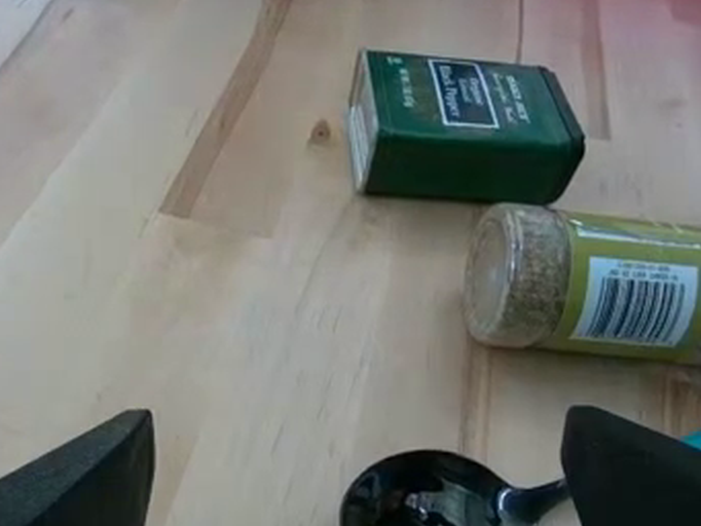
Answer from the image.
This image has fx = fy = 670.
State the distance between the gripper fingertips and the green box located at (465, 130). 16.7 centimetres
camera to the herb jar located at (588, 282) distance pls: 19.2 centimetres
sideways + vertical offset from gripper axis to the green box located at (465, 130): 5.0 centimetres to the right, 3.7 centimetres up
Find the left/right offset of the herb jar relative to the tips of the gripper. 7.3 centimetres to the right
